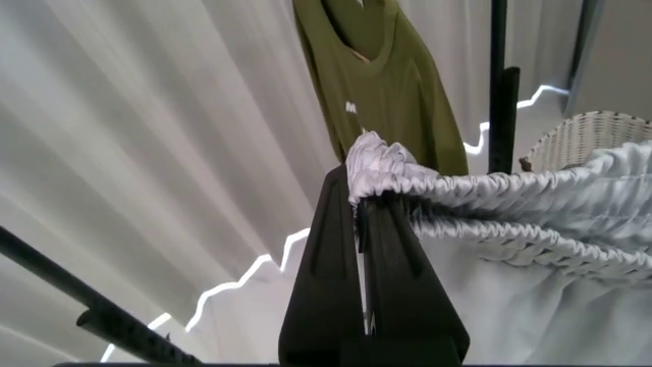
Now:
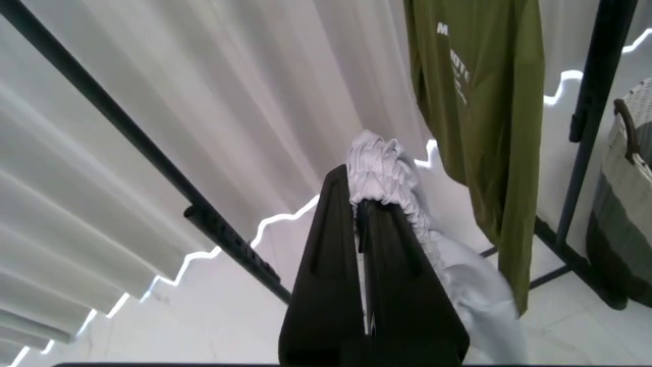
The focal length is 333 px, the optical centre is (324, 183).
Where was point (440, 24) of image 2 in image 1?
[348, 104]
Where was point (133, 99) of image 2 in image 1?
[42, 176]
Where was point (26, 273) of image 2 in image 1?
out of view
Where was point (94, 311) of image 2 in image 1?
out of view
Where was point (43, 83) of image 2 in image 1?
out of view
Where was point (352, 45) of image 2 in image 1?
[283, 110]
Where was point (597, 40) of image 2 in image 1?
[495, 109]
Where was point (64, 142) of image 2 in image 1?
out of view
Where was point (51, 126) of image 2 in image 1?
out of view
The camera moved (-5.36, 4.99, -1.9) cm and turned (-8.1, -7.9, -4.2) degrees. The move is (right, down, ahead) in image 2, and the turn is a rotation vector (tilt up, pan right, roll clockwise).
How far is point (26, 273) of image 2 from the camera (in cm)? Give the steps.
In image 1: out of view, so can't triangulate
Depth ≈ 118.0 cm
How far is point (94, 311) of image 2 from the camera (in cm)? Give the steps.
In image 1: out of view, so can't triangulate
Depth ≈ 142.8 cm
